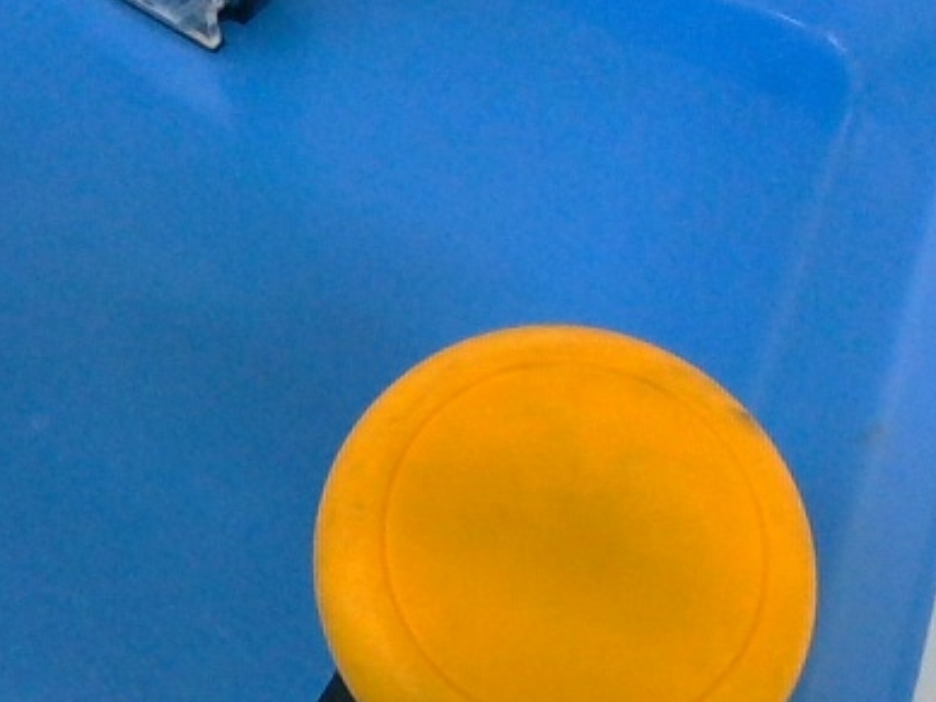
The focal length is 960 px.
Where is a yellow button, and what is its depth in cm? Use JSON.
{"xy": [565, 553], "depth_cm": 7.3}
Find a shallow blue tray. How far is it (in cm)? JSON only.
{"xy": [34, 293], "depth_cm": 16.3}
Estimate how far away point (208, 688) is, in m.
0.140
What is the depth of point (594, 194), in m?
0.179
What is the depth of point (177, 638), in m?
0.143
